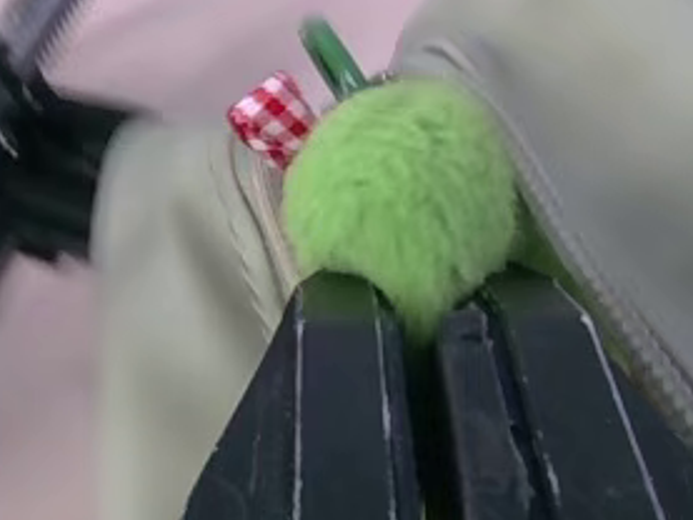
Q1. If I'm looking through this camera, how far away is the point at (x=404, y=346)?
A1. 8.2 cm

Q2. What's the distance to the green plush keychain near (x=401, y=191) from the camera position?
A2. 8.8 cm

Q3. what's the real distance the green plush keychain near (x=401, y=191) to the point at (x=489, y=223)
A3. 0.9 cm

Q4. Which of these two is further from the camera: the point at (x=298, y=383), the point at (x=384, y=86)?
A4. the point at (x=384, y=86)

